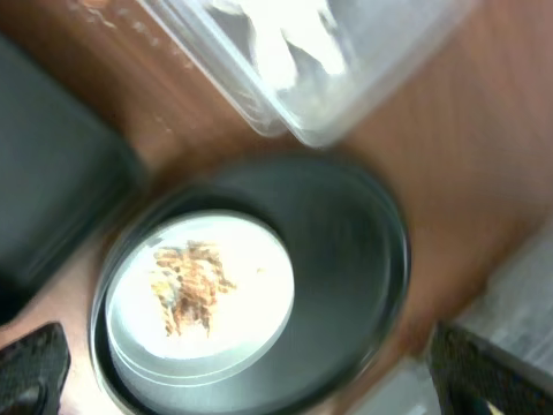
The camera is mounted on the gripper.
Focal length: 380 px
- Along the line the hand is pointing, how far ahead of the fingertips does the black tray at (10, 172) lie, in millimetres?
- It's 198 mm.
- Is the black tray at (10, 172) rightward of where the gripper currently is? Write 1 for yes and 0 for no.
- 0
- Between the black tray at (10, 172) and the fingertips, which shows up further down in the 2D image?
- In the 2D image, the fingertips appear further down.
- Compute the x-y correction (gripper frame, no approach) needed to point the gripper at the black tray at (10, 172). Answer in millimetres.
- The gripper should go 185 mm left and 29 mm down.
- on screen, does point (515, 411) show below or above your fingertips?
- In the image, point (515, 411) is below the fingertips.
